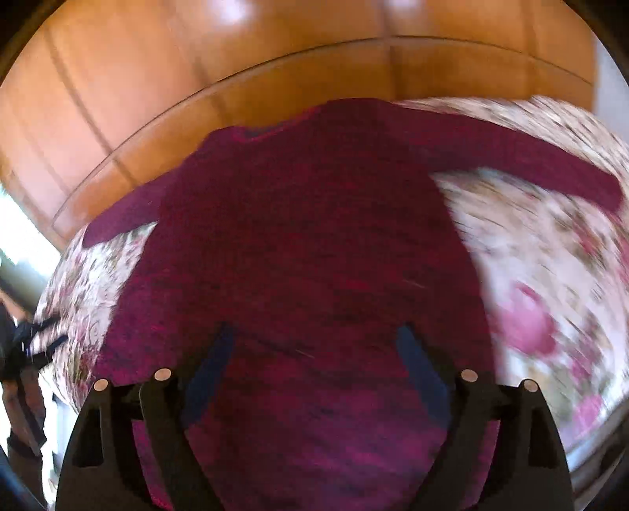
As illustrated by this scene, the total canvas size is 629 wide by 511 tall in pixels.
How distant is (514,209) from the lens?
224 mm

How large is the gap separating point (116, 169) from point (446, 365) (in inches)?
34.53

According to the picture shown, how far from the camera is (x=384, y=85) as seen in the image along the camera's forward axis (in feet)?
1.343

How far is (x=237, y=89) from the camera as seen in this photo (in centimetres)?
41.6

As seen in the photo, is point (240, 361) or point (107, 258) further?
point (107, 258)

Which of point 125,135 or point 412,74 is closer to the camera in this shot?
point 412,74

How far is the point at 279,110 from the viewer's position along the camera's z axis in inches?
18.38

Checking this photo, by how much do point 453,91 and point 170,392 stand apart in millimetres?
664

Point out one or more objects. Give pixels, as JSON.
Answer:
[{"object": "sweater", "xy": [307, 243]}, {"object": "floral bed", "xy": [550, 274]}]

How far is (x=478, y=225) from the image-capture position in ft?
0.737

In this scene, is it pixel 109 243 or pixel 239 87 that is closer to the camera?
pixel 239 87

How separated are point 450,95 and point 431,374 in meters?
0.609

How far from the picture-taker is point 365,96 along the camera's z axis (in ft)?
1.429

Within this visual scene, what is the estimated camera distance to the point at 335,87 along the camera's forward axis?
422 millimetres

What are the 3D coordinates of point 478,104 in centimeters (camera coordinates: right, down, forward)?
(38.7, -37.1, 38.1)

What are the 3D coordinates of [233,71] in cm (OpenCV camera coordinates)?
(-17.1, -40.9, 38.0)

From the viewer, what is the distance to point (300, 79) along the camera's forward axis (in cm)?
40.8
